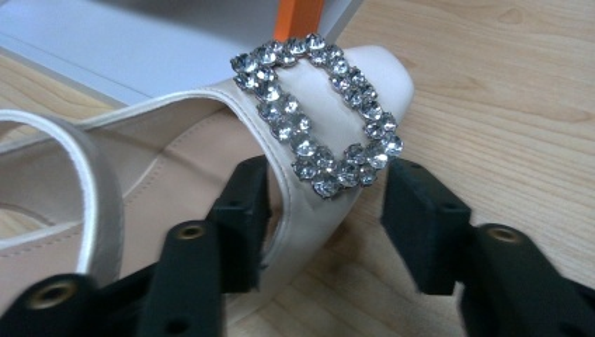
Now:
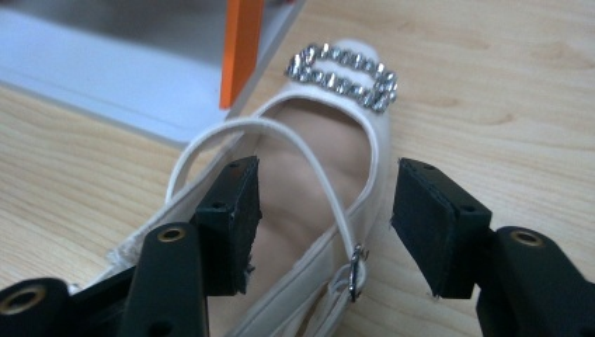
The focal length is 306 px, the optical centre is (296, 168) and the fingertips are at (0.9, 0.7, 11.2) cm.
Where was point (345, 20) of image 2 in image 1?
[427, 5]
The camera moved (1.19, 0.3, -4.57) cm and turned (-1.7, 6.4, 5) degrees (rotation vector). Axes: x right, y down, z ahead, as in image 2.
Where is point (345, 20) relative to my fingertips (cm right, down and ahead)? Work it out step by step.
Same point in image 1: (427, 5)
Lens distortion: small
Without the rotation = (427, 5) rotated by (1.7, -6.4, -5) degrees = (376, -10)
Shift in x = 376 − 345 = 31 px
Pixels from centre = 376 − 296 = 80 px
Depth = (focal length × move right − pixels from centre × move ahead) ÷ shift = (306 × 1.19 − 80 × (-4.57)) ÷ 31 = (364.14 − (-365.6)) ÷ 31 = 729.74 ÷ 31 = 23.5 cm
Right of the camera = (x − centre x) × depth ÷ focal length = (345 − 296) × 23.5 ÷ 306 = 3.8 cm
Down from the camera = (y − centre y) × depth ÷ focal length = (20 − 168) × 23.5 ÷ 306 = -11.4 cm
From the fingertips = (right, down, depth) − fingertips = (3.8, -11.4, 23.5) − (0.9, 0.7, 11.2) = (2.9, -12.1, 12.3) cm
Between the fingers? no
